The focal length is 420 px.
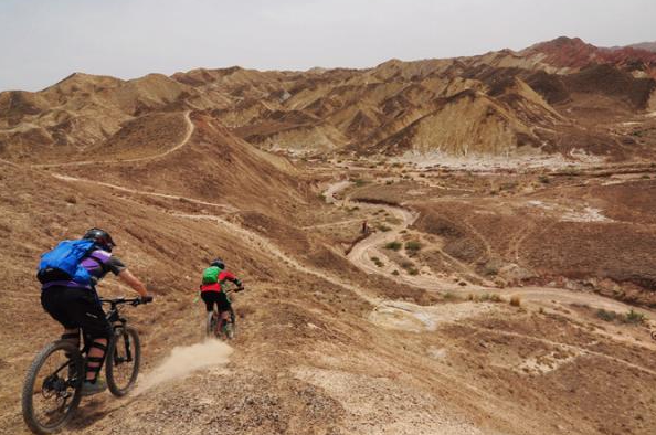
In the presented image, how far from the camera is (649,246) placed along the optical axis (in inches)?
1282

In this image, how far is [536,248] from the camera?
3561 cm

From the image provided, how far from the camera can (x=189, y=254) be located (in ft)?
67.5

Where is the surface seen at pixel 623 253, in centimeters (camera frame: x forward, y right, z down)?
(3248, 2313, 287)

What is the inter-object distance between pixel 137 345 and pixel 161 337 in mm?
2687

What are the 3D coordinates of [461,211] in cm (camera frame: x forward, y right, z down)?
(4516, 1434, -56)

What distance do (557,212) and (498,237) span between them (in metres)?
9.03

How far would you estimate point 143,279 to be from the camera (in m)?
15.5

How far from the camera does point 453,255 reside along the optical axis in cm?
3717

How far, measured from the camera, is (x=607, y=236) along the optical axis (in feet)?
116

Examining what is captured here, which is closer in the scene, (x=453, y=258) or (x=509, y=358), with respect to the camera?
(x=509, y=358)

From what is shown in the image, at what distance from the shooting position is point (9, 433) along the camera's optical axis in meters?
5.98

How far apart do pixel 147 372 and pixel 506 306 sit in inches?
899

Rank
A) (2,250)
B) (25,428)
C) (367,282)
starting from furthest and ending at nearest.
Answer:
1. (367,282)
2. (2,250)
3. (25,428)

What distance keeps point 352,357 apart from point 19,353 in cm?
752

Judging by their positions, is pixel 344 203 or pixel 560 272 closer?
pixel 560 272

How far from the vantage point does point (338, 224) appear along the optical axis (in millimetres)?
44120

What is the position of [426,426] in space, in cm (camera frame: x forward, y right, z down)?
(801, 195, 414)

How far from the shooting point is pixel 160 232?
21.2m

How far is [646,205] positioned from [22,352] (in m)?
50.6

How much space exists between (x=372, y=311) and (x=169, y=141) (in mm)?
30388

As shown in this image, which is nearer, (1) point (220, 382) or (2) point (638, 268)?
(1) point (220, 382)

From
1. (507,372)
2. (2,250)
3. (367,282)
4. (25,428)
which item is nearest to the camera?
(25,428)
